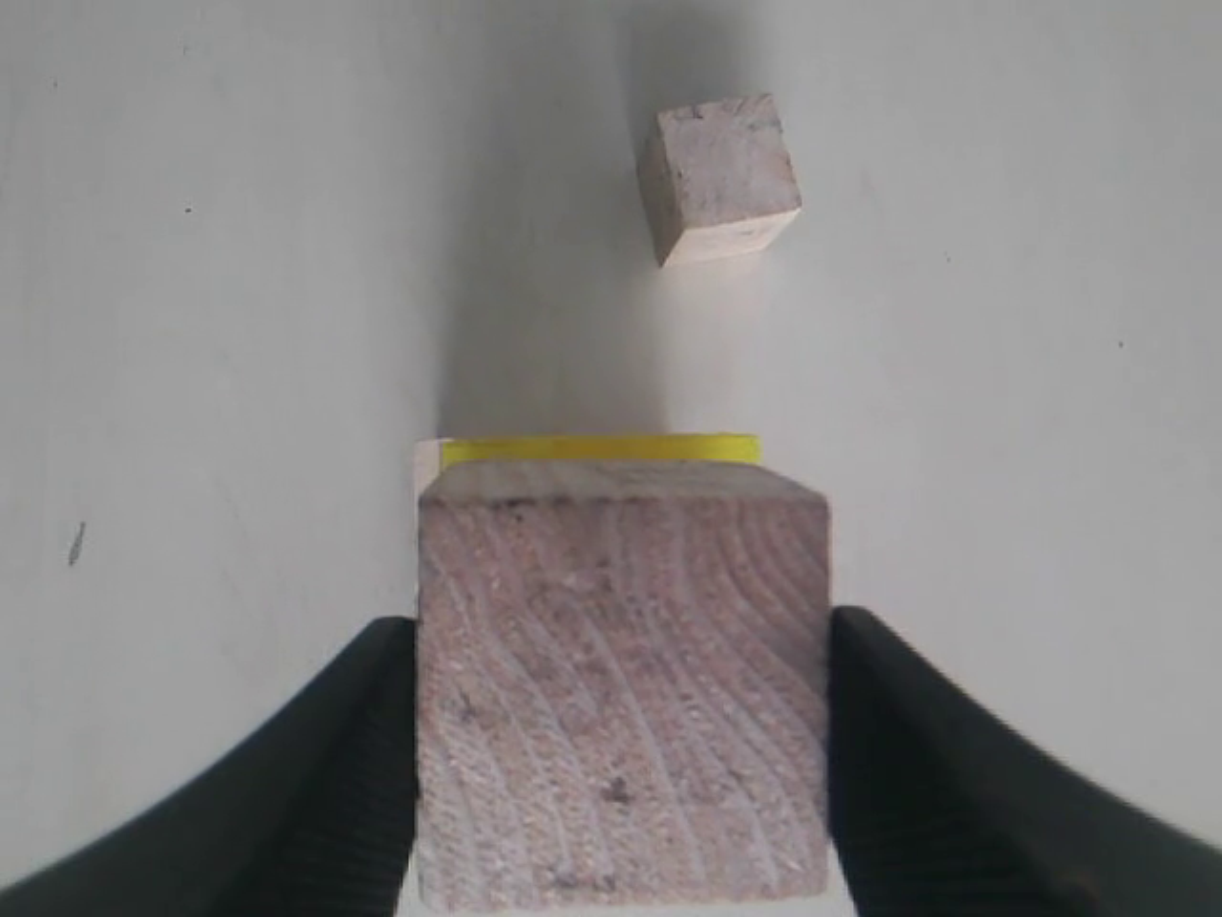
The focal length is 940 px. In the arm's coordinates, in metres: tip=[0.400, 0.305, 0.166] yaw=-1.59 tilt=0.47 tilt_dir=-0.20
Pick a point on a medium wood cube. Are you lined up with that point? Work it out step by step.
Medium wood cube: pixel (715, 170)
Where the gripper would land: (619, 687)
Error right in the image ≈ 0.047 m
Error up in the image ≈ 0.129 m
Image right, in the arm's axes = (cos(yaw), sin(yaw)) = (cos(-1.59), sin(-1.59)) = (-0.019, -1.000)
Image up, in the arm's axes = (-sin(yaw), cos(yaw)) = (1.000, -0.019)
Move = error right × image right + error up × image up = 0.047 × (-0.019, -1.000) + 0.129 × (1.000, -0.019) = (0.128, -0.049) m
Target = tip + move = (0.400, 0.305) + (0.128, -0.049) = (0.528, 0.256) m
Length of the move = √(0.128² + (-0.049)²) = 0.137 m
Lined up (within 0.02 m)? 0.137 ≥ 0.02, so no
